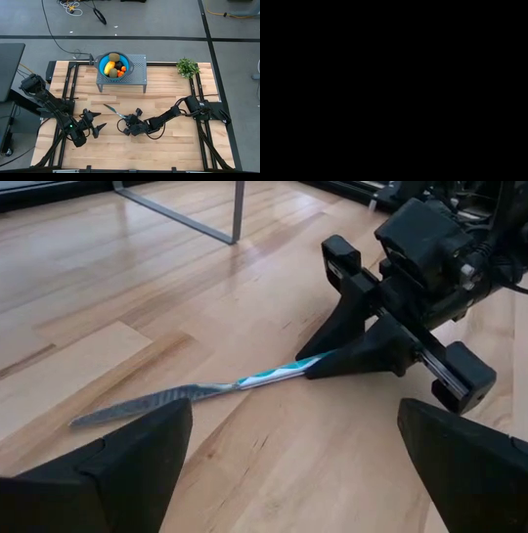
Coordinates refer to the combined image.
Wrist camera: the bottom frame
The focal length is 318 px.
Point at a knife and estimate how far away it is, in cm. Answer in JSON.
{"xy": [200, 388], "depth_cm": 23.6}
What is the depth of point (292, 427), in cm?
22.8
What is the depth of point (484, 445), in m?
0.071
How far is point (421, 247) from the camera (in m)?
0.221
